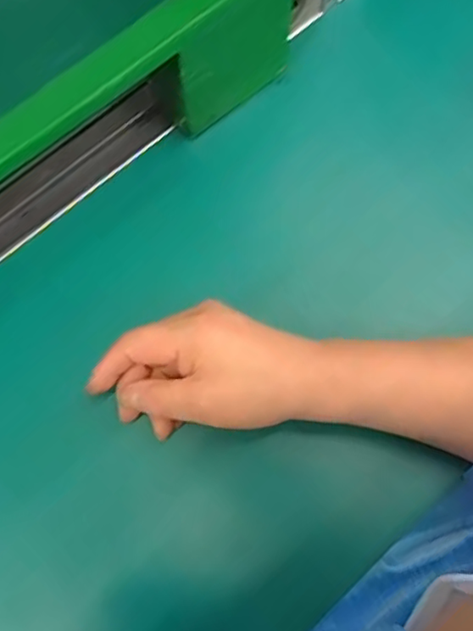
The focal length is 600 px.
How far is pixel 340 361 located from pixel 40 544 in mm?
764

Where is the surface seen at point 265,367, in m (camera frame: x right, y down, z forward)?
(0.016, 0.028, 0.319)

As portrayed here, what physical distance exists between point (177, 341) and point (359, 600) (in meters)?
0.217

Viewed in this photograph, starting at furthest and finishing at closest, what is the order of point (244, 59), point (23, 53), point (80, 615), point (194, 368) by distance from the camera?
1. point (80, 615)
2. point (23, 53)
3. point (244, 59)
4. point (194, 368)

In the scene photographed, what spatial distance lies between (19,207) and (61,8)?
0.700 feet

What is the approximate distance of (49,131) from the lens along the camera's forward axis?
351mm

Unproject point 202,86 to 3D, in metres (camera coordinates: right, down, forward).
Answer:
(-0.022, -0.145, 0.383)

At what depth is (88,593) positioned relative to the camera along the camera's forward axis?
93.3cm

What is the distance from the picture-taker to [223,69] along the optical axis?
38.6 centimetres

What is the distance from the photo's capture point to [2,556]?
887mm

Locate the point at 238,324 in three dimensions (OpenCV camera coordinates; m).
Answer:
(0.001, 0.005, 0.327)

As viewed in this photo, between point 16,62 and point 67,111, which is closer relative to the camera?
point 67,111

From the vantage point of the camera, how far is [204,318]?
326 millimetres

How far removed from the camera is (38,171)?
413 mm

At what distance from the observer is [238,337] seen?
321 millimetres

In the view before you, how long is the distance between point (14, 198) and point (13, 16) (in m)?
0.194

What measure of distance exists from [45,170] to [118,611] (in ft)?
2.535

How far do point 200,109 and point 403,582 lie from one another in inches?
13.23

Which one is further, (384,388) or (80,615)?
(80,615)

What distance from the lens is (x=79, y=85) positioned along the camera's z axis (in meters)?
0.347

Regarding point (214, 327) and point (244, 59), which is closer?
point (214, 327)

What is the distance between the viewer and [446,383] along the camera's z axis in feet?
1.057

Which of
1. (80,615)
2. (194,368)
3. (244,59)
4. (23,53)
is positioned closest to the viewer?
(194,368)
